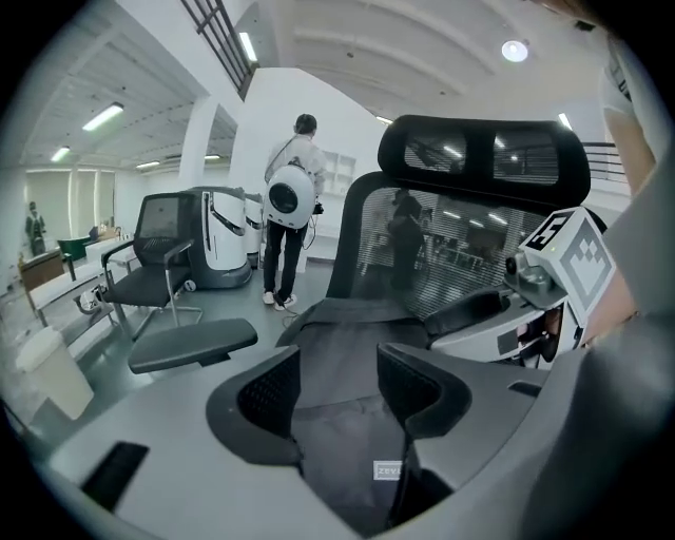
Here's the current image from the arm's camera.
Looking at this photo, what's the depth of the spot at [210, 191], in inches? 45.1 in
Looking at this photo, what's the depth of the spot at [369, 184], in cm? 32.6 cm
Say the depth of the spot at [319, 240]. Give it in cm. 257.9 cm
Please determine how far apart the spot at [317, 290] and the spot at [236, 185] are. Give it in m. 2.166 m
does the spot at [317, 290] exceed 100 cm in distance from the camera yes
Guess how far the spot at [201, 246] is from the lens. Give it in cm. 122.6 cm
